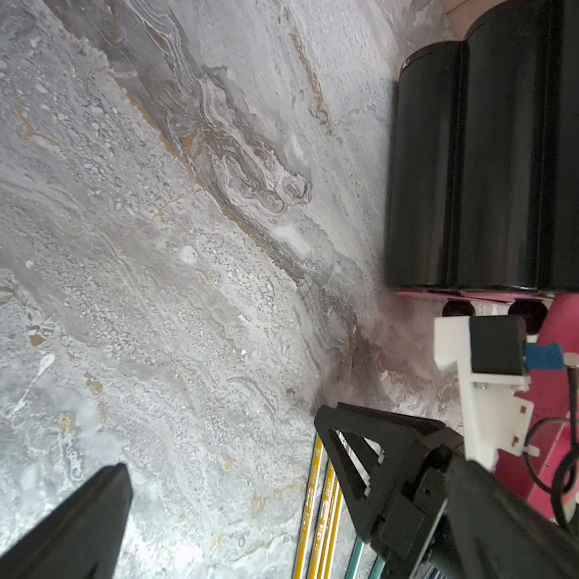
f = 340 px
The yellow pencil at 302,539: still ahead of the fingertips after they advance 6.7in in the direction they face? Yes or no? -> no
How far should you strafe to line up with the yellow pencil at 302,539? Give it in inches. -> right 0.4
